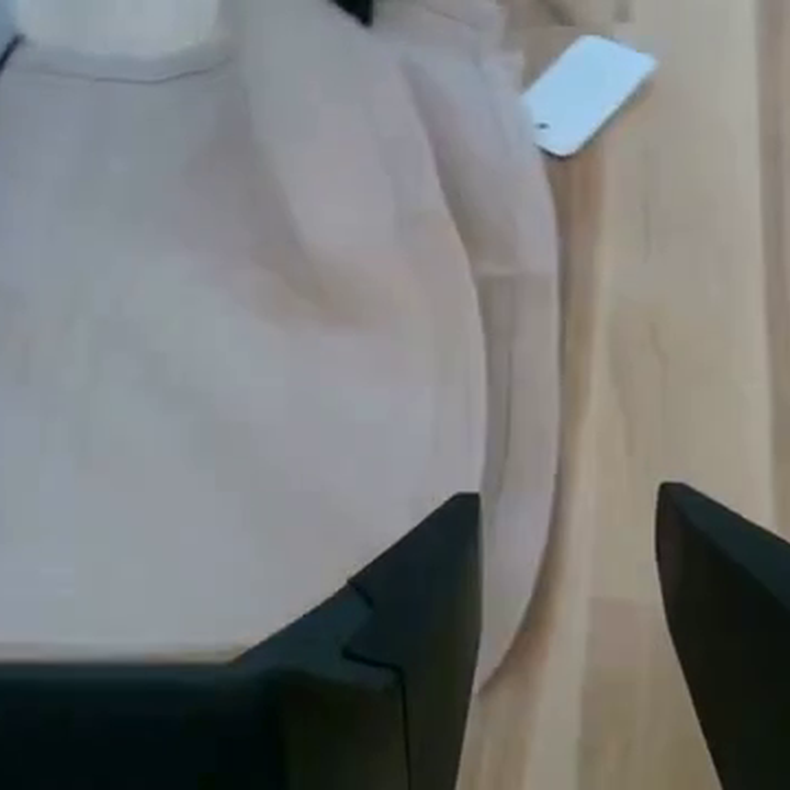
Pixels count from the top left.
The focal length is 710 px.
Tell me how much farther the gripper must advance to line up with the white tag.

6.9 inches

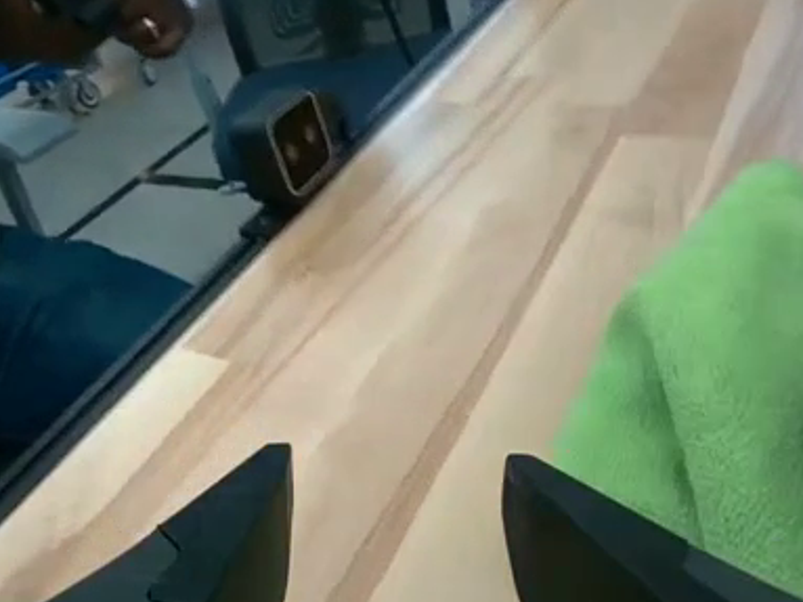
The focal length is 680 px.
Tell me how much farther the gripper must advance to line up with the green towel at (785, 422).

1.5 inches

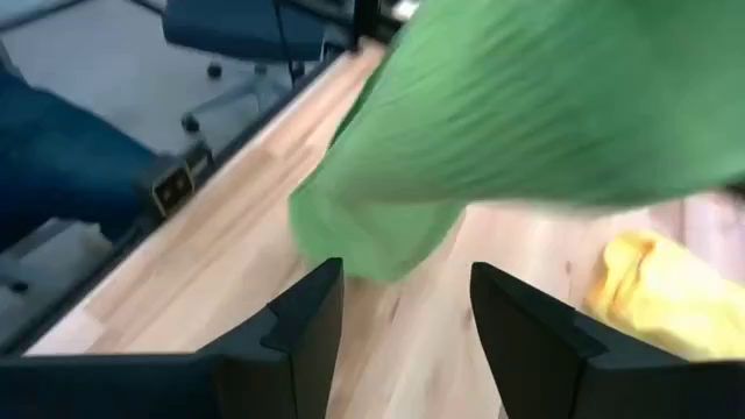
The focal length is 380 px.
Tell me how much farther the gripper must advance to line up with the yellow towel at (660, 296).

9.3 inches

